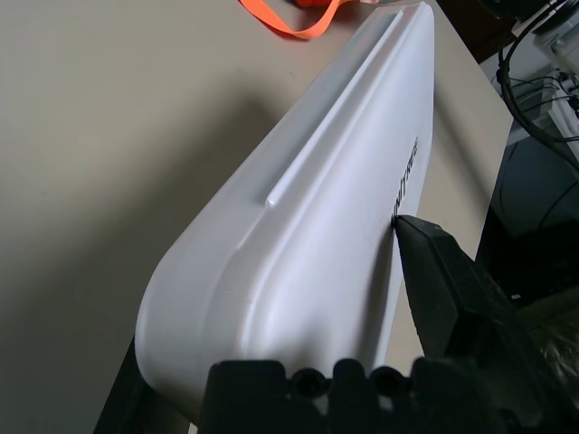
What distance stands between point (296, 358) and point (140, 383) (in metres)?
0.031

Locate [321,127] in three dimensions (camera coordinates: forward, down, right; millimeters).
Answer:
(99, -26, 8)

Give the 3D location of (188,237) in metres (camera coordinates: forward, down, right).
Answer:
(0.076, 0.004, -0.022)

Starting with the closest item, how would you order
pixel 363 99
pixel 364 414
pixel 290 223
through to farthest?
1. pixel 364 414
2. pixel 290 223
3. pixel 363 99

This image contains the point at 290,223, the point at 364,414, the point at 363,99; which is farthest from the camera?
the point at 363,99

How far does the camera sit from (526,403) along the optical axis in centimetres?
6.1

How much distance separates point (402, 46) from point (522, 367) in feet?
0.384

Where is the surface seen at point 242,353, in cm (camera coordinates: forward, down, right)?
(6.1, 2.3, -0.8)

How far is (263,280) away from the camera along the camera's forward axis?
6.6cm

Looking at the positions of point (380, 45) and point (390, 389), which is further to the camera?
point (380, 45)

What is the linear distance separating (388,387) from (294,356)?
0.019 m

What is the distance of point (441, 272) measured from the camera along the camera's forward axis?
0.089m

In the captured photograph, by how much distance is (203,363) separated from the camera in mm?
63

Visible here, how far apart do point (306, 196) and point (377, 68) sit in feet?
0.219

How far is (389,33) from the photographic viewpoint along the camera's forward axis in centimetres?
14.0

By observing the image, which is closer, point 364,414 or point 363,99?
point 364,414

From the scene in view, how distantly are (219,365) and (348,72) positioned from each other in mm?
101

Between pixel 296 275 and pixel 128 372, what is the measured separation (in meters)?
0.040

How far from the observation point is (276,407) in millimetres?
55

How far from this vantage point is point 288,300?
0.224ft

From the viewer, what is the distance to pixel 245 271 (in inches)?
2.63

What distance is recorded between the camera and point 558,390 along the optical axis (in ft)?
0.198

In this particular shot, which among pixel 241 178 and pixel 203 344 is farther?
pixel 241 178
